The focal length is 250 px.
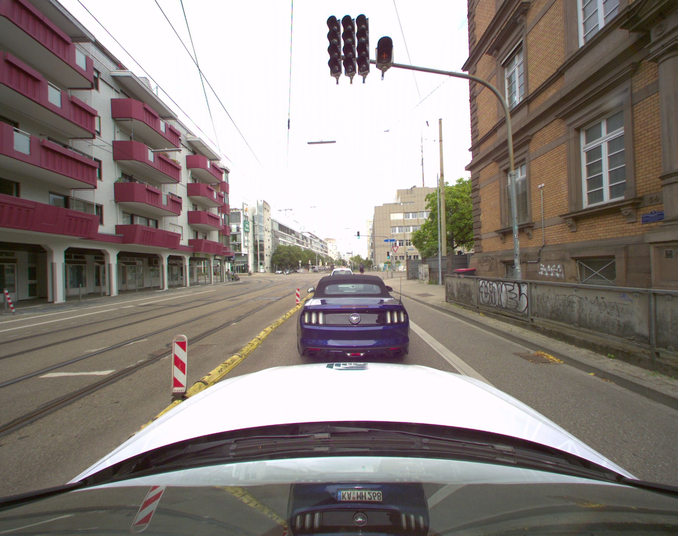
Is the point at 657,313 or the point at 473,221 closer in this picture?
the point at 657,313

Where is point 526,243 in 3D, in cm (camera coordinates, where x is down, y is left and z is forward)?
(-83, -659, 917)

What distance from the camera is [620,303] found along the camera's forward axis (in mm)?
3681

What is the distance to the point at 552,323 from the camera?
487 cm

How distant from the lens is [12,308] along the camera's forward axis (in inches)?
443

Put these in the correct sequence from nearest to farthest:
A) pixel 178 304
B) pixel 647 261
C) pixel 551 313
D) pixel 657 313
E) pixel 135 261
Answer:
1. pixel 657 313
2. pixel 551 313
3. pixel 647 261
4. pixel 178 304
5. pixel 135 261

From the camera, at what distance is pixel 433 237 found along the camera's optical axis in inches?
1036

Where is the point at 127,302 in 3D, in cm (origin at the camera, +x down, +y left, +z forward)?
(196, 1200, 1408)

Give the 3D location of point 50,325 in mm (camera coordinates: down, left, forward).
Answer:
(1840, 9270, 8019)

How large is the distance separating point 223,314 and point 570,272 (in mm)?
10704

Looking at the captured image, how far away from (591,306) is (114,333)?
10.1 metres

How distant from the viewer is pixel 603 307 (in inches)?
154

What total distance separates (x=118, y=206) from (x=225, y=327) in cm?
1707

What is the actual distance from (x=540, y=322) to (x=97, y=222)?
2013 centimetres

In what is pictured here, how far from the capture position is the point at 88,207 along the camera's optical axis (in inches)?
649

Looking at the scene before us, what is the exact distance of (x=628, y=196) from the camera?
5.95 meters

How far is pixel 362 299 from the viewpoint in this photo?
4.12m

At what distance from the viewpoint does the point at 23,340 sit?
6.12 meters

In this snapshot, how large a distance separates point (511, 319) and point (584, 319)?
1.79m

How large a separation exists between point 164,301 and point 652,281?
58.6 feet

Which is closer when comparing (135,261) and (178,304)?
(178,304)

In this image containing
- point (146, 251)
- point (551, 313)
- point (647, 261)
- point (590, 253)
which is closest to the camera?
point (551, 313)

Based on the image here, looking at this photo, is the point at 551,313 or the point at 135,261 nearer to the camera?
the point at 551,313
